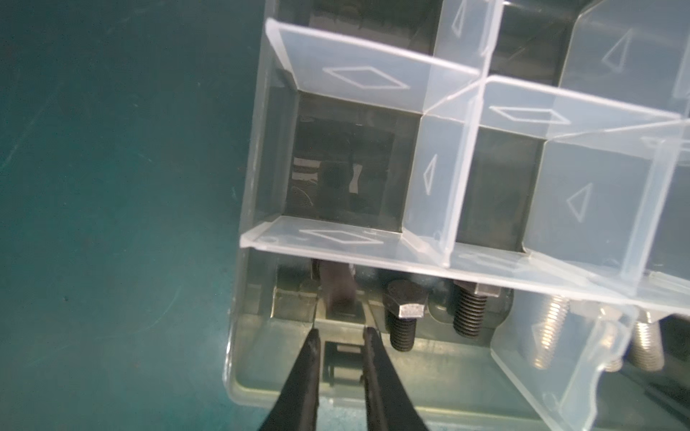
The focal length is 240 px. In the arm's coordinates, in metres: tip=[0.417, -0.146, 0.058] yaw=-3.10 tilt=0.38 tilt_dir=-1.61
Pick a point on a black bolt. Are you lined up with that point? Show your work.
Black bolt: pixel (403, 320)
Spot straight below the gripper: (336, 294)
Error right in the image ~ 0.036 m
Error up in the image ~ -0.007 m
Image right, in the arm's axes = (cos(yaw), sin(yaw)) = (cos(-3.10), sin(-3.10)) = (-0.999, -0.042)
Image up, in the arm's axes = (-sin(yaw), cos(yaw)) = (0.042, -0.999)
Move = error right * image right + error up * image up = 0.036 * (-0.999, -0.042) + (-0.007) * (0.042, -0.999) = (-0.036, 0.005) m
Goal = tip + move = (0.417, -0.146) + (-0.036, 0.005) = (0.381, -0.141) m
Distance to move = sqrt((-0.036)**2 + 0.005**2) = 0.036 m
Lined up (within 0.02 m)? 0.036 >= 0.02, so no
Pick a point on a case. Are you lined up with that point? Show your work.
Case: pixel (234, 355)
Spot straight below the gripper: (336, 294)
Error right in the image ~ -0.042 m
Error up in the image ~ -0.005 m
Image right, in the arm's axes = (cos(yaw), sin(yaw)) = (cos(-3.10), sin(-3.10)) = (-0.999, -0.042)
Image up, in the arm's axes = (-sin(yaw), cos(yaw)) = (0.042, -0.999)
Move = error right * image right + error up * image up = -0.042 * (-0.999, -0.042) + (-0.005) * (0.042, -0.999) = (0.042, 0.007) m
Goal = tip + move = (0.417, -0.146) + (0.042, 0.007) = (0.459, -0.139) m
Distance to move = sqrt(0.042**2 + 0.007**2) = 0.043 m
Lined up (within 0.02 m)? 0.043 >= 0.02, so no
